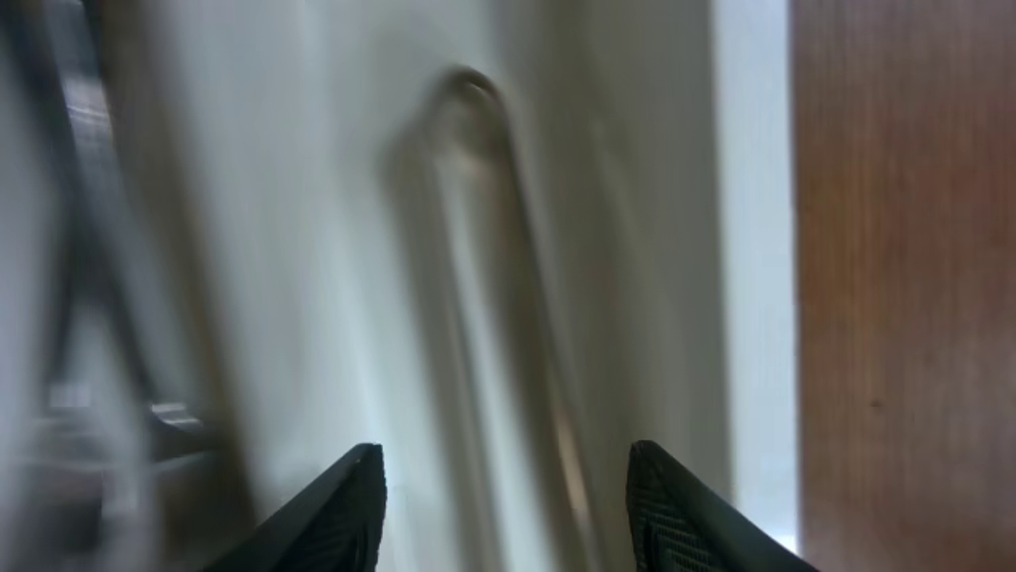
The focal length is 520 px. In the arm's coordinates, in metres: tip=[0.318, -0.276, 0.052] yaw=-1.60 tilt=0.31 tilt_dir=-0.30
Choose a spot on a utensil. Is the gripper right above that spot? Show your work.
Utensil: pixel (494, 286)
Where the gripper would land: (488, 366)
Error right in the image ≈ 0.002 m
Error up in the image ≈ 0.025 m
Image right, in the arm's axes = (cos(yaw), sin(yaw)) = (cos(-1.60), sin(-1.60)) = (-0.029, -1.000)
Image up, in the arm's axes = (-sin(yaw), cos(yaw)) = (1.000, -0.029)
Move = error right × image right + error up × image up = 0.002 × (-0.029, -1.000) + 0.025 × (1.000, -0.029) = (0.025, -0.003) m
Goal = tip + move = (0.318, -0.276) + (0.025, -0.003) = (0.343, -0.279) m
Distance to move = √(0.025² + (-0.003)²) = 0.025 m
Lined up (within 0.02 m)? 0.025 ≥ 0.02, so no
